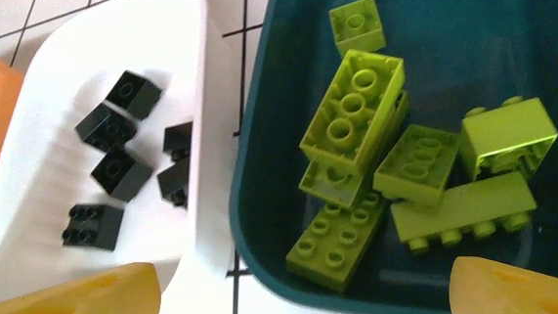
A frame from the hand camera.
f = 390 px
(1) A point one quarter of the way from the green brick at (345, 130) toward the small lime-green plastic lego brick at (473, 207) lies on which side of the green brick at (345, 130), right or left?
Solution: Right
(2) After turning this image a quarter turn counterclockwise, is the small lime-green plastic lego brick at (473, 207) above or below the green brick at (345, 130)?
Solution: Above
